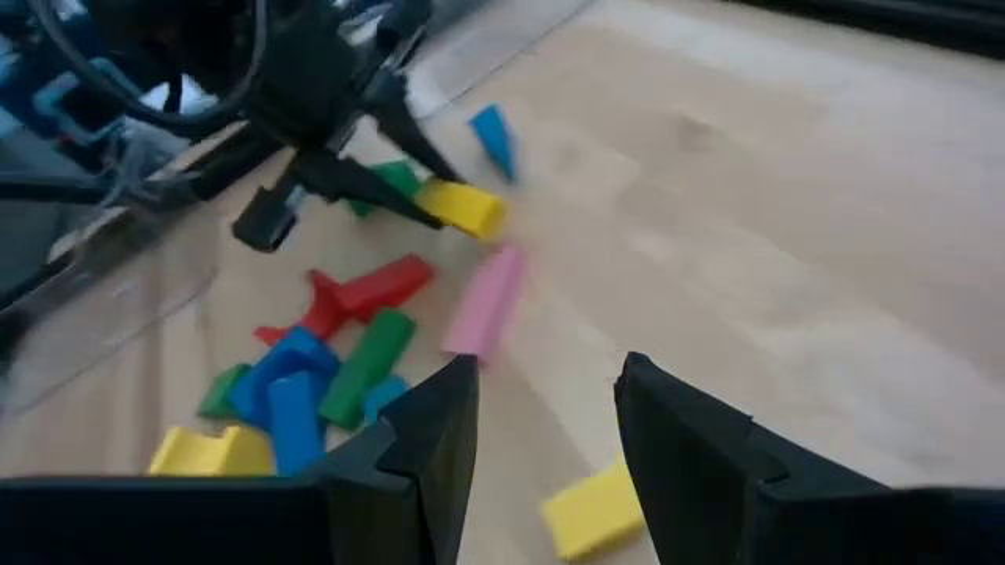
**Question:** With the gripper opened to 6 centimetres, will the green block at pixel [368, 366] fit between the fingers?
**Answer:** Yes.

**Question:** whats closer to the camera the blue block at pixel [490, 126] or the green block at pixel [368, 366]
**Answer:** green block

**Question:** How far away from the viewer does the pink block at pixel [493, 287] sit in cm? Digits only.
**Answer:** 30.0

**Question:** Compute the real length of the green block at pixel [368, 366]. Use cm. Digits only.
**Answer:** 7.4

